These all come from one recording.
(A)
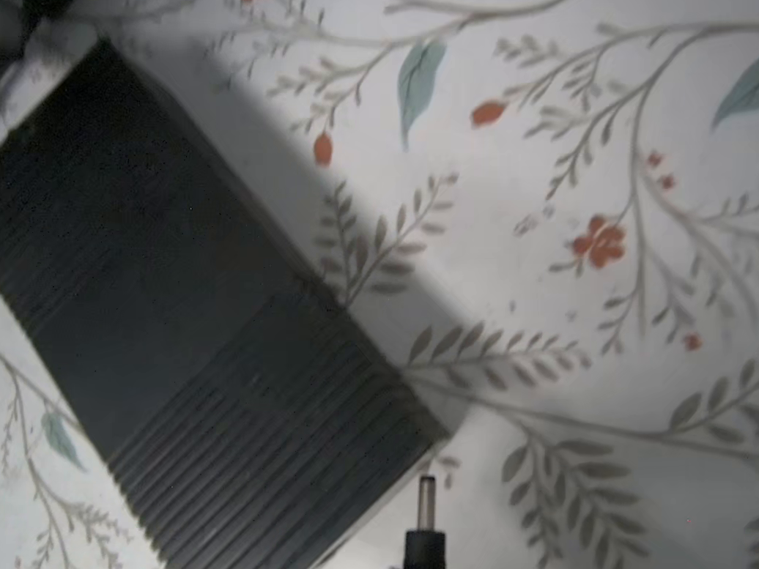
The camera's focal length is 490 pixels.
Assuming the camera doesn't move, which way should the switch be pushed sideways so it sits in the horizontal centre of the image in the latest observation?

Right

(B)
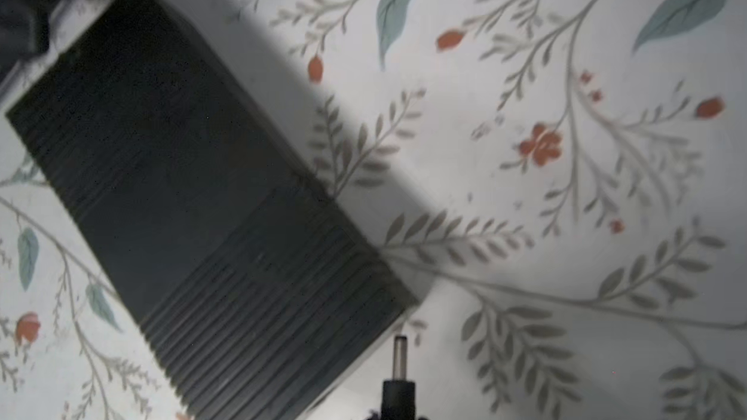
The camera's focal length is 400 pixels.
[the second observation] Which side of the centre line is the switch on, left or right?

Left

